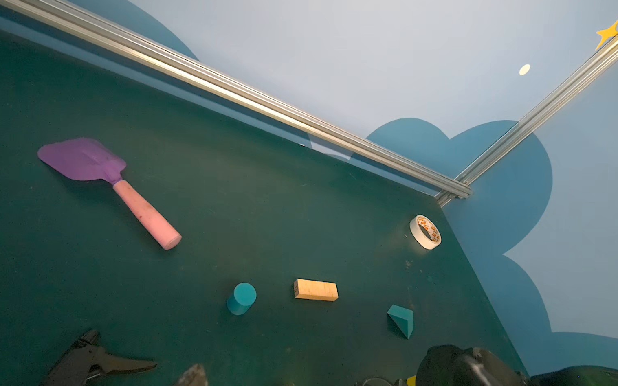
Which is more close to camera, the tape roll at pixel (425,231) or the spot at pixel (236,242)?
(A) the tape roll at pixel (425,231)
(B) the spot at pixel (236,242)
B
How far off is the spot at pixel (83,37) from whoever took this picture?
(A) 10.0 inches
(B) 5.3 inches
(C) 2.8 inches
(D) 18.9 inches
D
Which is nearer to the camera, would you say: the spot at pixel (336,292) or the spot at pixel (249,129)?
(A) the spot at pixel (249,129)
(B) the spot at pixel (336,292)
B
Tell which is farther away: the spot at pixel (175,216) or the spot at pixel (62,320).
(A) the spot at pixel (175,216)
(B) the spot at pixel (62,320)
A
